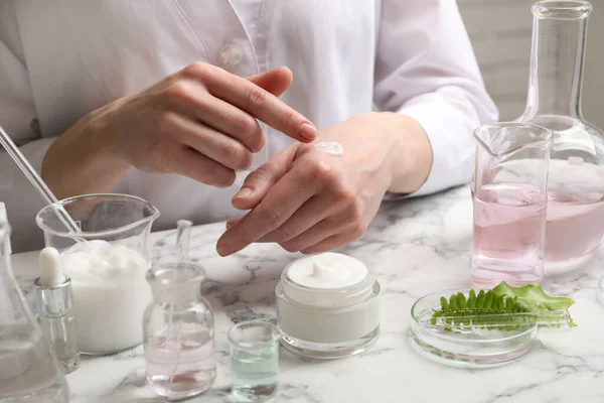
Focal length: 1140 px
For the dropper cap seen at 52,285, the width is 2.3 centimetres.
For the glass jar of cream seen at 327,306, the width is 7.2 centimetres.
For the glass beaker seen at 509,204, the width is 5.0 centimetres.
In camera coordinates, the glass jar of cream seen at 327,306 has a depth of 71.3 centimetres.
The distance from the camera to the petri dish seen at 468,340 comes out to 71.9 centimetres.
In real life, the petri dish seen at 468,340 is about 7.7 centimetres long.
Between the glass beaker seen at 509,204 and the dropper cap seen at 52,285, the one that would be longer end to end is the glass beaker.
